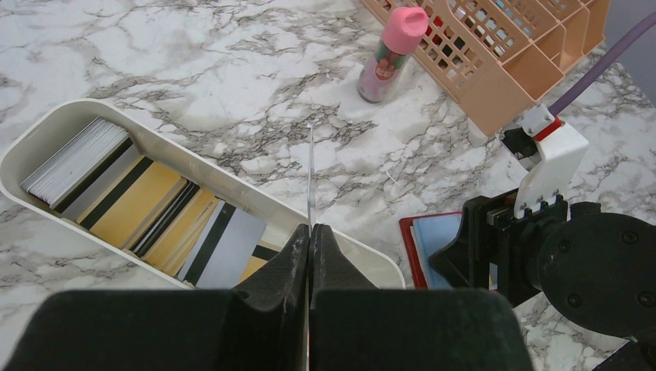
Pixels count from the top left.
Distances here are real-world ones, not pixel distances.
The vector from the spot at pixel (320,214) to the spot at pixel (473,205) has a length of 6.8 inches.
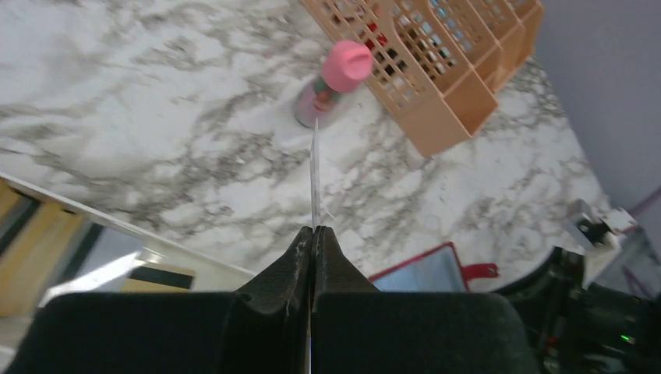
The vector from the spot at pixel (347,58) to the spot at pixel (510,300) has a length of 12.4 inches.
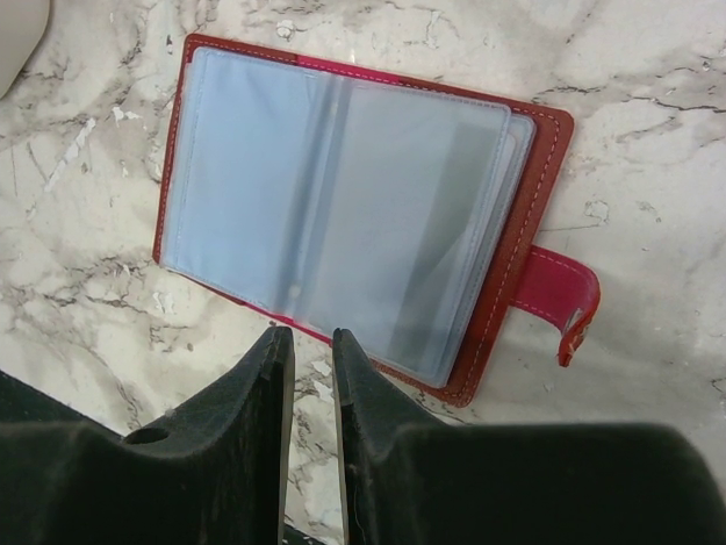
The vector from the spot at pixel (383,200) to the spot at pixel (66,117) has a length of 7.4 inches.
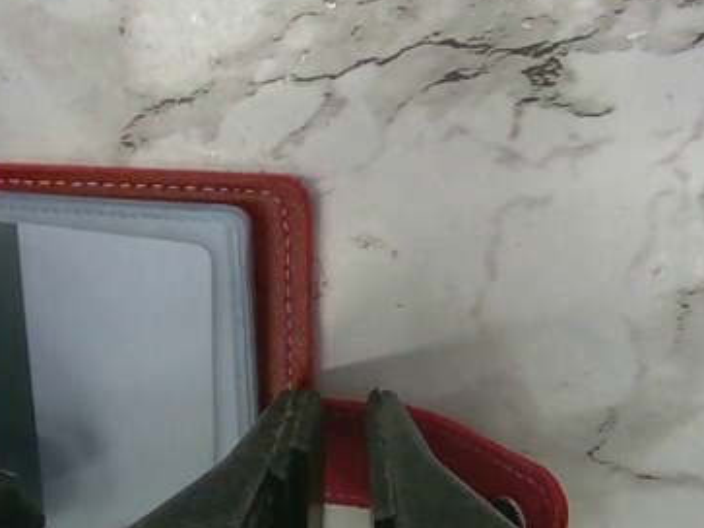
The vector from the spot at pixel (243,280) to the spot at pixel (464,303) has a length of 1.5 inches.
